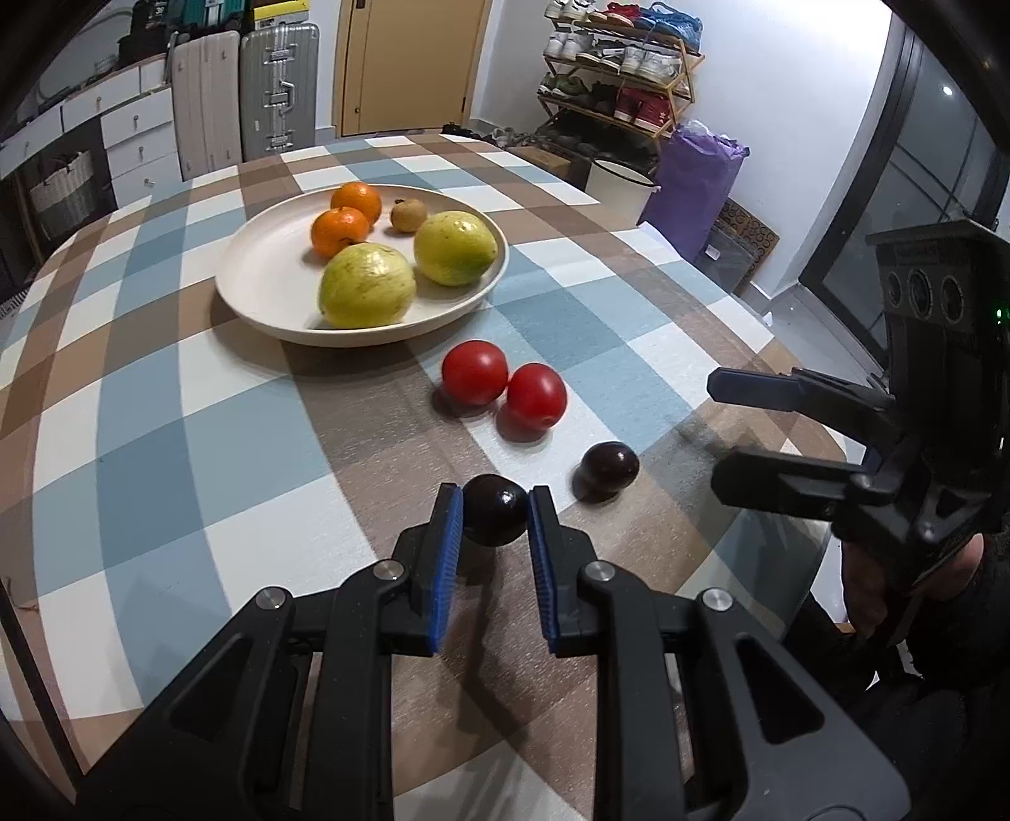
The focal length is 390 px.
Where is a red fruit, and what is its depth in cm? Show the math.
Location: (475, 369)
Edges: (442, 372), (508, 372)
Size in the image = 508 − 442 = 66 px
Real size ≈ 3.0 cm
Distance from the camera = focal length × real size / size in the image = 390 × 3.0 / 66 = 17.7 cm
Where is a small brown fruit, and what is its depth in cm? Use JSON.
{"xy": [408, 215], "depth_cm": 26.7}
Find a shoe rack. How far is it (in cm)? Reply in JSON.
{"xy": [678, 89], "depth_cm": 102.1}
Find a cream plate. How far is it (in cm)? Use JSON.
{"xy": [268, 278], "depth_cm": 22.0}
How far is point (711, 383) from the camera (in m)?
0.188
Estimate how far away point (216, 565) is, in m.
0.115
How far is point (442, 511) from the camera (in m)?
0.105
